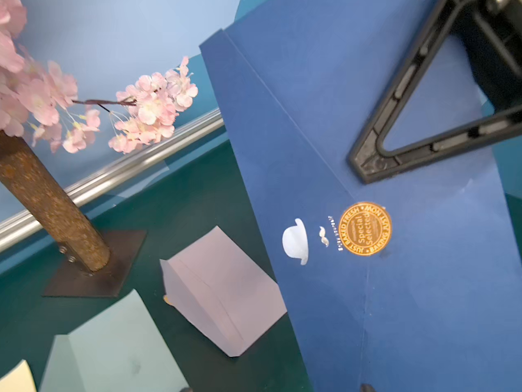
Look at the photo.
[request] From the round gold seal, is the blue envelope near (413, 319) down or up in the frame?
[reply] down
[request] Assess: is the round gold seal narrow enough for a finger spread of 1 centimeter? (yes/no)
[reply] no
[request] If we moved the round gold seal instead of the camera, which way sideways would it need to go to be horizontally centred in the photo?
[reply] left
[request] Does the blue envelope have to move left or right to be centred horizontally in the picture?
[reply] left
